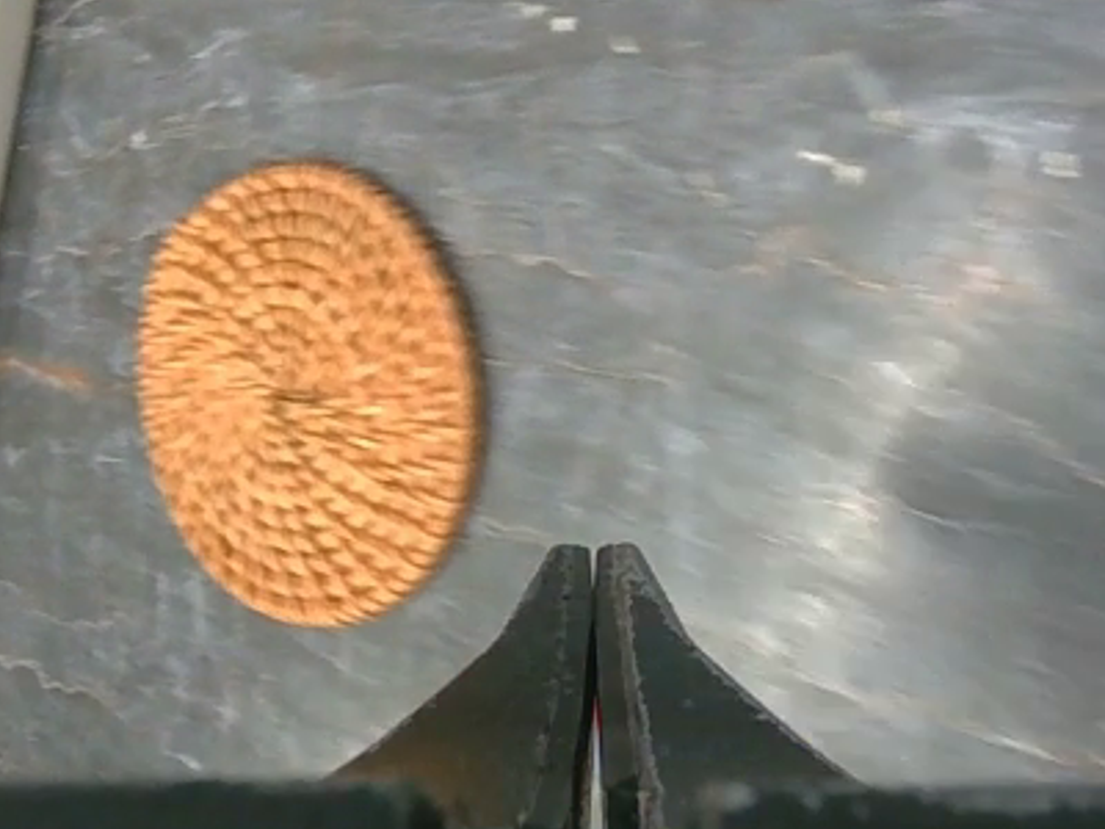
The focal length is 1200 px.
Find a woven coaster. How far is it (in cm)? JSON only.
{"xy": [305, 391], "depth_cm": 24.7}
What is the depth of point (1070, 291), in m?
0.168
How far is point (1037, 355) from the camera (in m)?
0.172
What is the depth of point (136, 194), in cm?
27.9
